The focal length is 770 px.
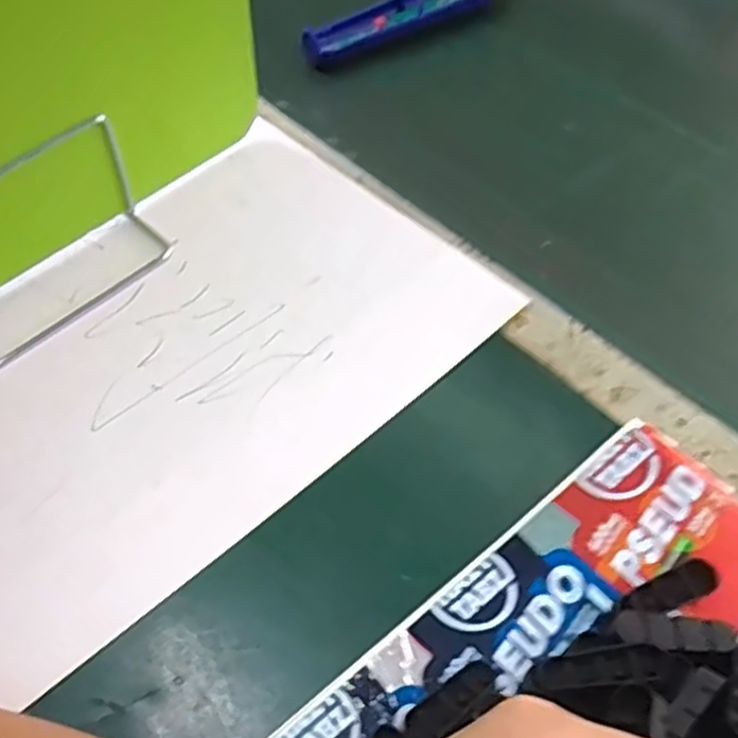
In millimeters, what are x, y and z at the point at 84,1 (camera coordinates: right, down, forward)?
(-140, -177, 384)

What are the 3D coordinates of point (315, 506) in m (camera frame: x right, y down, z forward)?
(-0.028, 0.070, 0.385)

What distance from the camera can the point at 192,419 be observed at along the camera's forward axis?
416 millimetres

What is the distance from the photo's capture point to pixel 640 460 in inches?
15.32

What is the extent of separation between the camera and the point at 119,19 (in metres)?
0.41

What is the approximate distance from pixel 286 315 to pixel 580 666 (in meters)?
0.25

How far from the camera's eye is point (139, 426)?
0.41 meters

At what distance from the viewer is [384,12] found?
0.64 meters

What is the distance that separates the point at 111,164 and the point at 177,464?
199 millimetres

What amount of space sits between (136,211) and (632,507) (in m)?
0.34

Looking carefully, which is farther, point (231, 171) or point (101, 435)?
point (231, 171)

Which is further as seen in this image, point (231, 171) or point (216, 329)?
point (231, 171)

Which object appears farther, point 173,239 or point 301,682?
point 173,239

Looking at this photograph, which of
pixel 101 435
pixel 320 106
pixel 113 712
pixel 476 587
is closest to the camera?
pixel 113 712

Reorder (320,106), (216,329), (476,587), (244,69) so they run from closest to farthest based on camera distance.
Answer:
(476,587)
(216,329)
(244,69)
(320,106)

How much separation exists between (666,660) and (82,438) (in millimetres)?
298

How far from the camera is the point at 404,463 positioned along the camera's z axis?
1.315 feet

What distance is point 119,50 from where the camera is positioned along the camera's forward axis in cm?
42.6

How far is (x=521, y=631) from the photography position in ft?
1.12

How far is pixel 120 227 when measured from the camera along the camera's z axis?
49.8 cm

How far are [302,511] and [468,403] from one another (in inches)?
4.28

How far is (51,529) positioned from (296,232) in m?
0.24

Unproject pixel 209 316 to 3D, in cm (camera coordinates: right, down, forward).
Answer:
(-9.7, -3.1, 45.9)
